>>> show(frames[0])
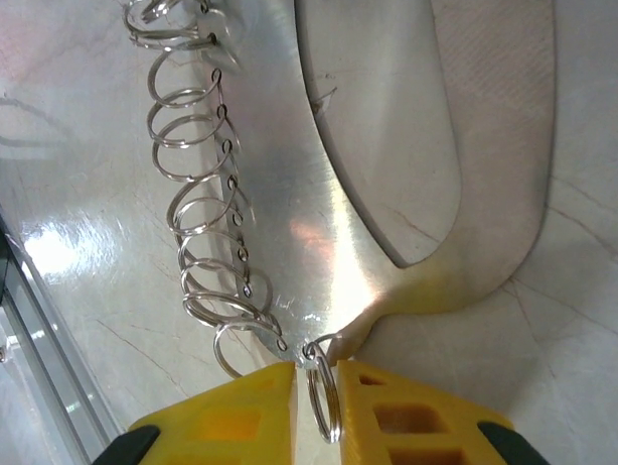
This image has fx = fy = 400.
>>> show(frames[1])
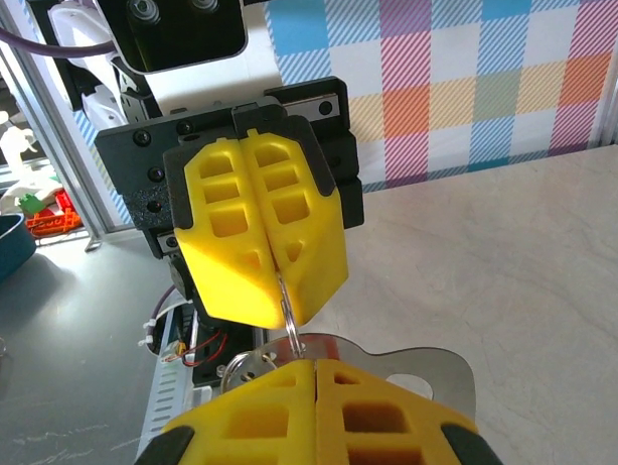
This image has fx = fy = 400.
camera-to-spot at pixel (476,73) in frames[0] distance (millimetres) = 72
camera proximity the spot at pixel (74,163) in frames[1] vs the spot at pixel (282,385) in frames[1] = spot at pixel (282,385) in frames[1]
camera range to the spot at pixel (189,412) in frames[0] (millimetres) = 69
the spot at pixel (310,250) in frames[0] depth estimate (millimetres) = 99
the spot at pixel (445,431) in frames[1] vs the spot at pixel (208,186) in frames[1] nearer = spot at pixel (445,431) in frames[1]
